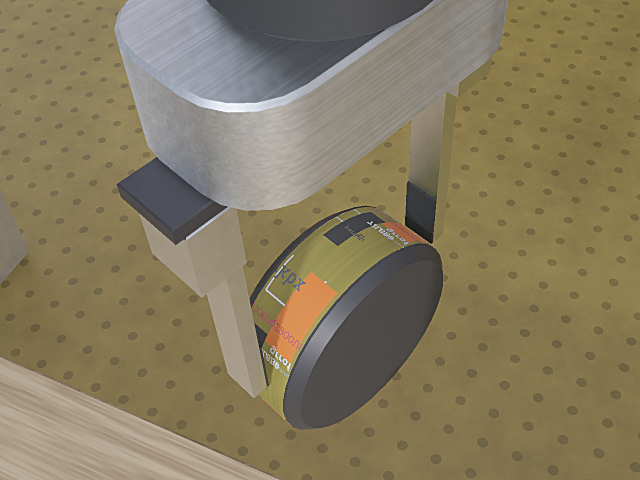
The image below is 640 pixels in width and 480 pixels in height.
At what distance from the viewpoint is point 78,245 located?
1.524 m

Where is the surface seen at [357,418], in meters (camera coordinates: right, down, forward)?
(0.056, 0.265, 1.286)

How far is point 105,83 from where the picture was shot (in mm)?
1809

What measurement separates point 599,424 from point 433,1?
1178 mm

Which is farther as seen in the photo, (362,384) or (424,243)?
(362,384)

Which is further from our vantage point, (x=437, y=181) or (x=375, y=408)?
(x=375, y=408)

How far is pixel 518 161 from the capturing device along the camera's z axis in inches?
63.61

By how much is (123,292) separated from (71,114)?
48.4cm

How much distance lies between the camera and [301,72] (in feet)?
0.606

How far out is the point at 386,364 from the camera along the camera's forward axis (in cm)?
34.2

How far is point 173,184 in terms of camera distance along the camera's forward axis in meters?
0.213

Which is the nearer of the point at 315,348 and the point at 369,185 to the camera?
the point at 315,348

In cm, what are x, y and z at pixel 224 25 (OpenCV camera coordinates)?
(-2.2, -4.9, 19.6)

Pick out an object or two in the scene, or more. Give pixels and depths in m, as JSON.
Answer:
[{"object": "can", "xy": [342, 314], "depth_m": 0.288}]

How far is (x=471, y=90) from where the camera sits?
1.750m

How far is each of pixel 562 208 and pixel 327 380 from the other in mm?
1306

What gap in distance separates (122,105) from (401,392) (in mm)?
857

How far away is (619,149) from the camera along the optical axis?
1.626 m
